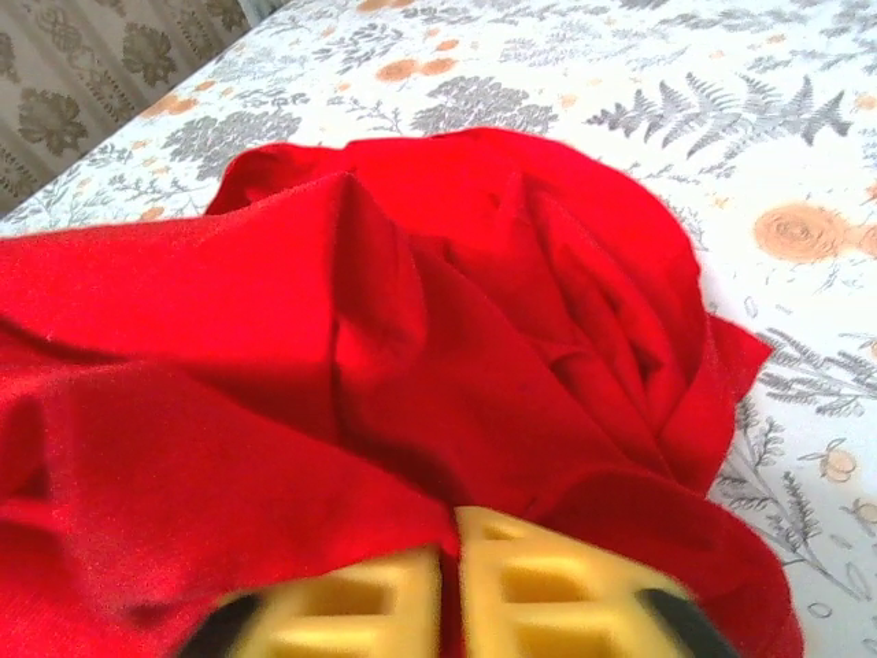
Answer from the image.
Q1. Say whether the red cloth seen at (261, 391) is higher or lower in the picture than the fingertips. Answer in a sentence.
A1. In the picture, the red cloth seen at (261, 391) appears higher than the fingertips.

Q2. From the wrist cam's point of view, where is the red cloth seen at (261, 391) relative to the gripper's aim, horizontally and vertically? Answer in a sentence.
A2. Move 0.033 metres to the left and 0.023 metres up to align with the red cloth.

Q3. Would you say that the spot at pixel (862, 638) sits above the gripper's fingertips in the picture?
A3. No.

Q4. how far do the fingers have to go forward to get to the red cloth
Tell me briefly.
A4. 0.010 metres ahead.

